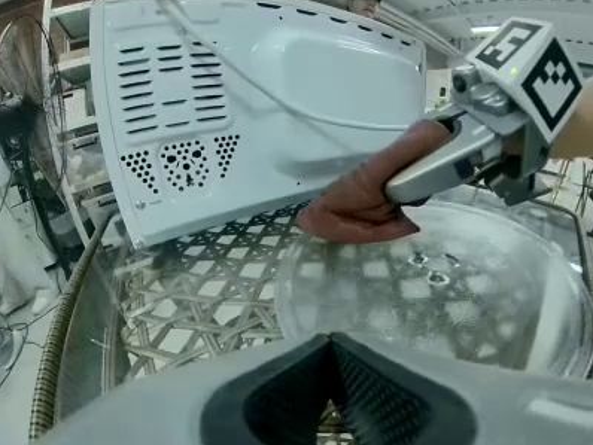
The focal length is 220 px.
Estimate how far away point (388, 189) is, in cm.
19.0
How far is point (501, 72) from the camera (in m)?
0.12
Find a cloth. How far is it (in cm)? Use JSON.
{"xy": [353, 209], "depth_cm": 19.7}
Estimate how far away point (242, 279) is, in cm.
19.8
